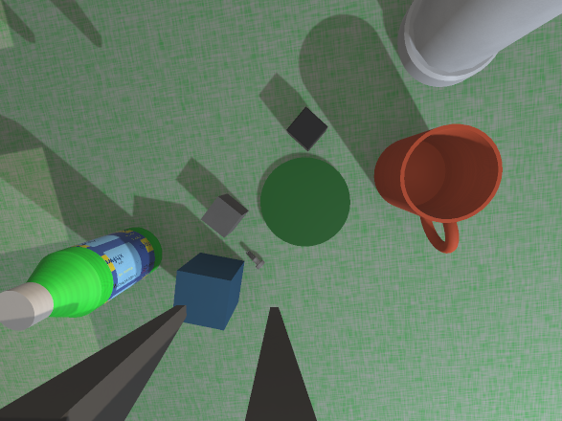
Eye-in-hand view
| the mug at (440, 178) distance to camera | 25.2 cm |
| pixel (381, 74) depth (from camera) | 24.7 cm |
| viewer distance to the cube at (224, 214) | 25.5 cm |
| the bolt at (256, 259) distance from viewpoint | 28.3 cm |
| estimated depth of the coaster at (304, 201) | 27.1 cm |
